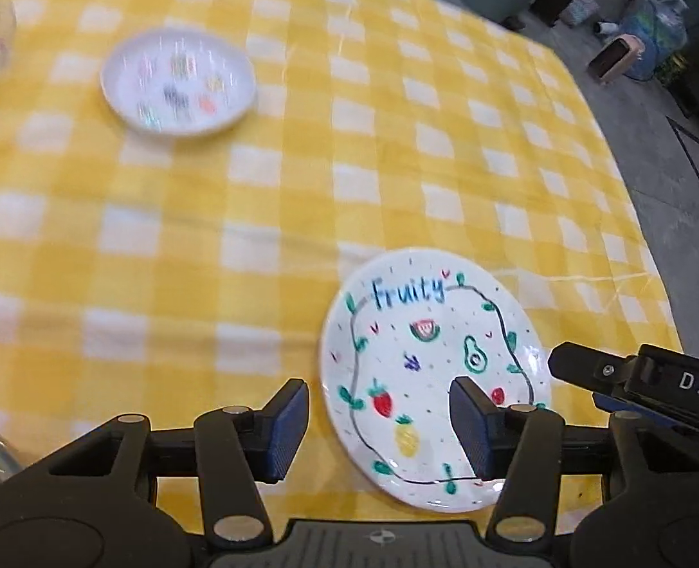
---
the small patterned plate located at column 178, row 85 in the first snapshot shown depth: 26.6 centimeters
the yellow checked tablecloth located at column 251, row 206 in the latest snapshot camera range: 25.6 centimeters
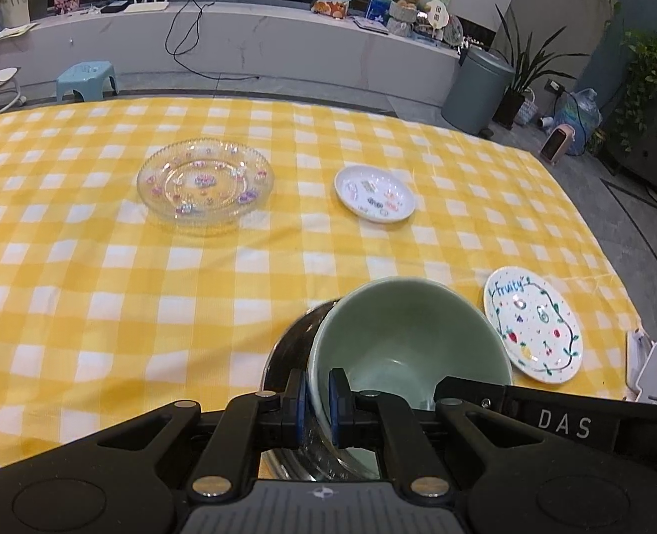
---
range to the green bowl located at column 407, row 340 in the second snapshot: 18.5 centimeters
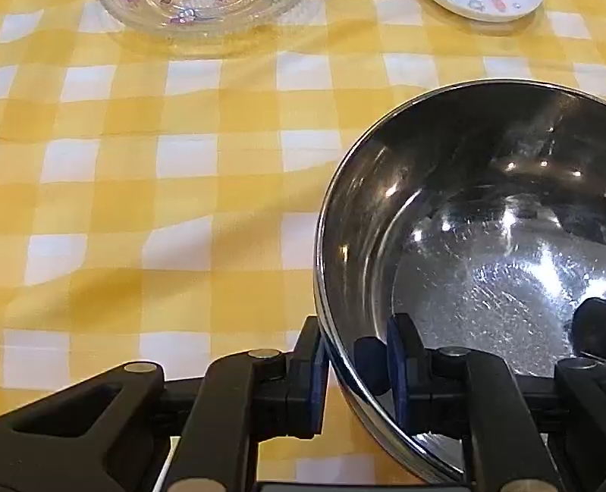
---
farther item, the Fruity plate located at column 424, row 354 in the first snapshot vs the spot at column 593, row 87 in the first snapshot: the spot at column 593, row 87 in the first snapshot
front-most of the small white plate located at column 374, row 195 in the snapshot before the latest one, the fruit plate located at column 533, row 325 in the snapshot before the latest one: the fruit plate
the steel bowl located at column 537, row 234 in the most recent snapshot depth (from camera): 18.7 centimeters
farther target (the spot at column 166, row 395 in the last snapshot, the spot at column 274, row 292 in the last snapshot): the spot at column 274, row 292 in the last snapshot
